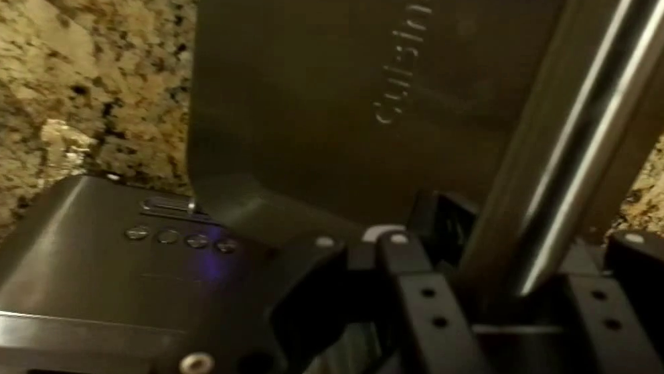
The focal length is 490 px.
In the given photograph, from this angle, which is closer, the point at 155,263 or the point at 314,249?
the point at 314,249

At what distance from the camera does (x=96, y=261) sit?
371 millimetres

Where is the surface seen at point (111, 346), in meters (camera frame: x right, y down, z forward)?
(-0.141, 0.102, 0.321)

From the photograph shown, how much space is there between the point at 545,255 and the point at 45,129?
45.8 cm

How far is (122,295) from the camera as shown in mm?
349

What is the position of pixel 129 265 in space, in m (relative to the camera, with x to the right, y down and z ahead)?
(-0.151, 0.059, 0.374)

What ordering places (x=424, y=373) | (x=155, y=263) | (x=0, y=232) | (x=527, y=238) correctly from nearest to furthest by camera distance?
(x=424, y=373), (x=527, y=238), (x=155, y=263), (x=0, y=232)

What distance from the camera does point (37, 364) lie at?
1.046ft

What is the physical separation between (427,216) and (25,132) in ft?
1.41

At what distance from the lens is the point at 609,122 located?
3.67 inches

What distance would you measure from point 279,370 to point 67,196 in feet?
1.34

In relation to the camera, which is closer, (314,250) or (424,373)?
(424,373)

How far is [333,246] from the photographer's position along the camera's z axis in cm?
12.2

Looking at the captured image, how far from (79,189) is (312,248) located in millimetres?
386

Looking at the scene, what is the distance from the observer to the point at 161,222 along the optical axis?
0.42m

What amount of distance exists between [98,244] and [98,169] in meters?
0.11

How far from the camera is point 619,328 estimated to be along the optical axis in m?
0.09

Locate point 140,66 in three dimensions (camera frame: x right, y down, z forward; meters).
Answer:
(-0.163, -0.103, 0.425)

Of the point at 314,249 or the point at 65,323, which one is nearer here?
the point at 314,249

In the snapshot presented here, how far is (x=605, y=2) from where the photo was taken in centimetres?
8.7

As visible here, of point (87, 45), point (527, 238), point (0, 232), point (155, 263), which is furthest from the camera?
point (0, 232)

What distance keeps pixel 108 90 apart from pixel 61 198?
0.331 feet

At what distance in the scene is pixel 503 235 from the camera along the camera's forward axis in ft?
0.35
